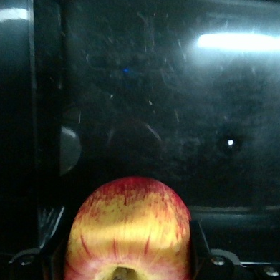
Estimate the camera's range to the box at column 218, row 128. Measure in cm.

Maybe 20.9 centimeters.

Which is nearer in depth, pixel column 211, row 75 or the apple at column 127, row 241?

Going with the apple at column 127, row 241.

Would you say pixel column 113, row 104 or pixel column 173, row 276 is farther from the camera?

Farther: pixel column 113, row 104

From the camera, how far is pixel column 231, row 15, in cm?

Looks like 18.6 centimeters.

